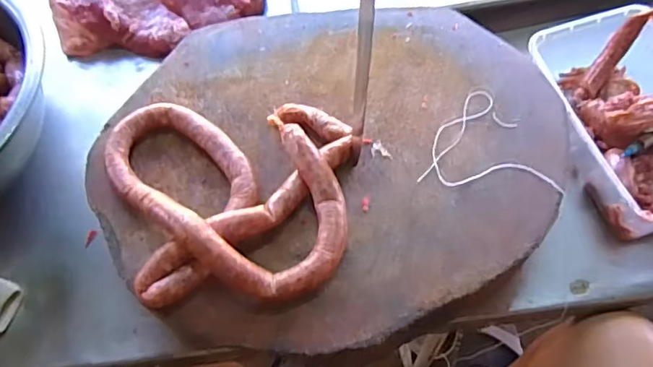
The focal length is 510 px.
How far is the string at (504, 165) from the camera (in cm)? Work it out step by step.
Edges: (416, 182), (555, 182)
Real size: about 13.7 cm
Size in pixels = 555 - 416 = 139 px
Distance = focal length * real size / size in pixels = 510 * 13.7 / 139 = 50.3 cm
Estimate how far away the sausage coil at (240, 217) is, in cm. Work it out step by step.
Edges: (105, 145), (360, 143)
Real size: about 22.8 cm
Size in pixels = sqrt((360 - 105)^2 + (145 - 143)^2) = 255 px
Distance = focal length * real size / size in pixels = 510 * 22.8 / 255 = 45.6 cm
